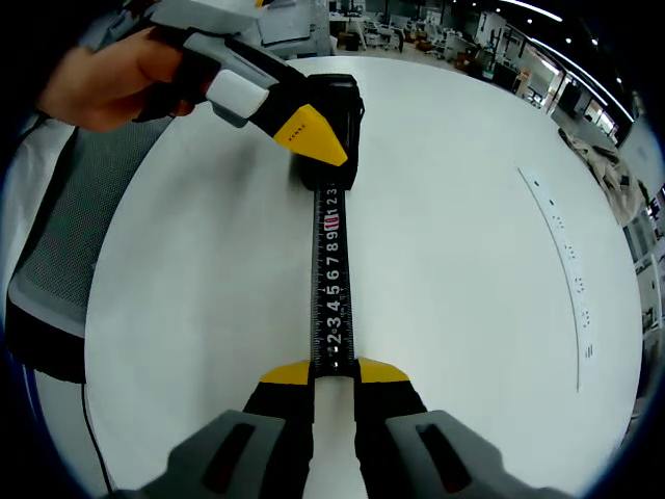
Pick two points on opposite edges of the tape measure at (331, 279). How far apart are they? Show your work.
True span: about 2.2 cm
Endpoints: (312, 279), (349, 279)
Span in pixels = 349 - 312 = 37 px
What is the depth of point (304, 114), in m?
0.105
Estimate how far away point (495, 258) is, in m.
0.153
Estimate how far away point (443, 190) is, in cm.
18.2
